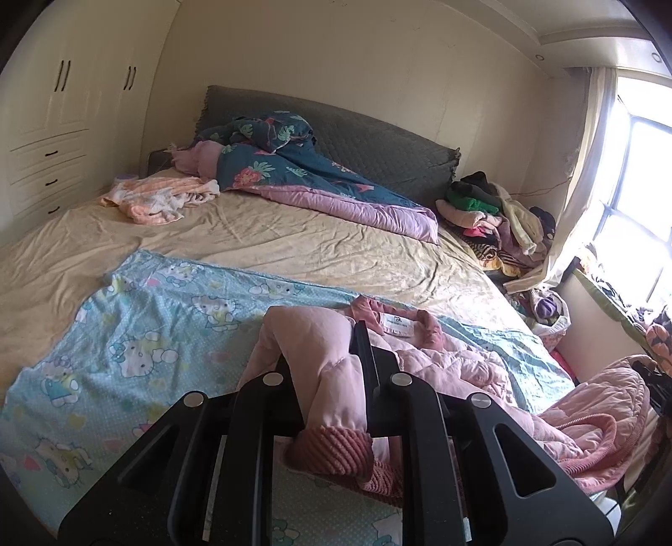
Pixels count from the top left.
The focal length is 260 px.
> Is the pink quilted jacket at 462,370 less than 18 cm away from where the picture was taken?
No
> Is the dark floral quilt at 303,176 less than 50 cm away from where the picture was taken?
No
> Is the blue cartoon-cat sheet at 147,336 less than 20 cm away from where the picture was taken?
No
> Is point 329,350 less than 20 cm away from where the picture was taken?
Yes
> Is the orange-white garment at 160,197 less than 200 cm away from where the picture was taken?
Yes
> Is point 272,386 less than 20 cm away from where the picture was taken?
Yes
